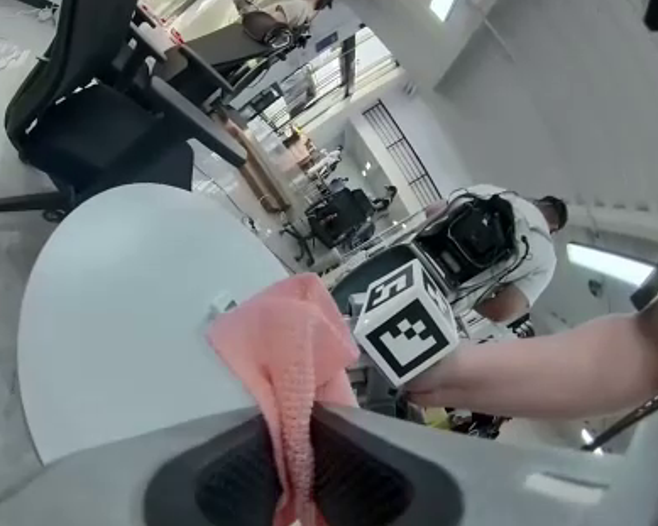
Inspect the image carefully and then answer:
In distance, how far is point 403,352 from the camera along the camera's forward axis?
0.20 metres

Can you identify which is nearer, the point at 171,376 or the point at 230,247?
the point at 171,376

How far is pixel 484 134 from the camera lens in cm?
299.6

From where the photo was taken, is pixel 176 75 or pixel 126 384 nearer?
pixel 126 384

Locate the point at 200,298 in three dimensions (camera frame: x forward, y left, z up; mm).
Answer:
(263, 144, -39)

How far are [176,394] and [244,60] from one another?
1.26 metres

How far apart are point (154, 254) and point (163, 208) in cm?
7.8

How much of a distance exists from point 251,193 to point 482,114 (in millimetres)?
2997

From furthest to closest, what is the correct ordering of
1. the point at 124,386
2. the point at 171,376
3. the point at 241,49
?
the point at 241,49 > the point at 171,376 > the point at 124,386

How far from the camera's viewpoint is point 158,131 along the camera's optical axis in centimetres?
39.0

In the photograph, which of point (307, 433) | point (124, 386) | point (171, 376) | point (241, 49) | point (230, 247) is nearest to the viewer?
point (307, 433)

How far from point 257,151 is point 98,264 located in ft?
11.58

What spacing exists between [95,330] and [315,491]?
17.8cm

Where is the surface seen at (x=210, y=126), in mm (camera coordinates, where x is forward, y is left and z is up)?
(431, 220, 268)

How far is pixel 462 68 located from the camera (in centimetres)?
247.0

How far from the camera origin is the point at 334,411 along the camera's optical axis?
88 millimetres

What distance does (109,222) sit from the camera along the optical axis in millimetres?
189

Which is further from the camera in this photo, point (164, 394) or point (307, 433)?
point (164, 394)

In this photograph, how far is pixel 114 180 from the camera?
41.9 cm

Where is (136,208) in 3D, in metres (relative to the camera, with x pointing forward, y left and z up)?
(0.230, 0.206, 0.063)

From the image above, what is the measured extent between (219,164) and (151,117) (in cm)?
189.1

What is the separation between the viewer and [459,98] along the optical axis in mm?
2934

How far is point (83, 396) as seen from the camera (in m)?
0.10
